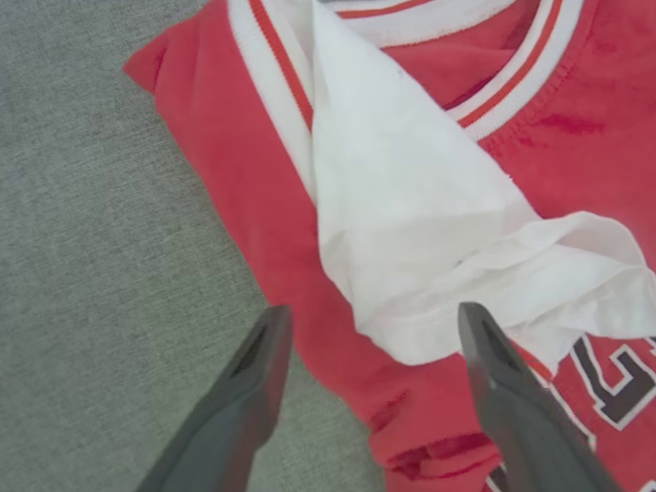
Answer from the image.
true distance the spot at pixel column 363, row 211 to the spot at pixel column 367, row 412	6.4 cm
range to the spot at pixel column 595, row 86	13.8 cm
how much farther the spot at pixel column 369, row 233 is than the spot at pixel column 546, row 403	5.0 cm
